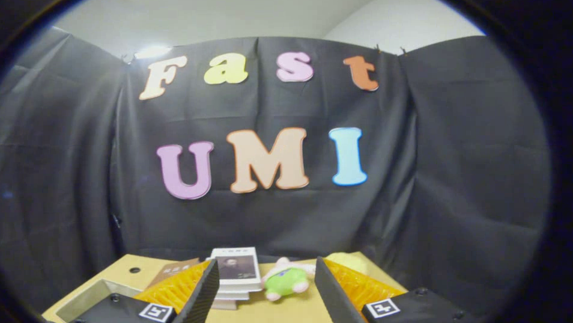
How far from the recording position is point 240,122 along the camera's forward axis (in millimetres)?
890

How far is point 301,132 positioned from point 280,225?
500 mm

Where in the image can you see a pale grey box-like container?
(92, 300)

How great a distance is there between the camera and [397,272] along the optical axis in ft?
2.712

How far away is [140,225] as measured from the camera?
2.552ft

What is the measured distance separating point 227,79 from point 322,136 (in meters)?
0.584

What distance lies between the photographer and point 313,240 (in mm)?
845

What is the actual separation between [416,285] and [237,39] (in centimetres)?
188.4

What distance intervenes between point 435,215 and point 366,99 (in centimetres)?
78.1

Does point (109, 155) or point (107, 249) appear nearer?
point (107, 249)

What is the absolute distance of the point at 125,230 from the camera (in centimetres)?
74.0

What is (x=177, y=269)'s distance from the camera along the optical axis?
0.515m

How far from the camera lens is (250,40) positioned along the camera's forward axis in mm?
953

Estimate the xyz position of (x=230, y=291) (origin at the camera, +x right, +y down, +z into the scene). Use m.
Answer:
(-0.147, 0.401, 0.408)

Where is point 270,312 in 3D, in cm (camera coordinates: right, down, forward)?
(-3.3, 48.1, 39.6)

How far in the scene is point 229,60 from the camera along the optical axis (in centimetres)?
92.5
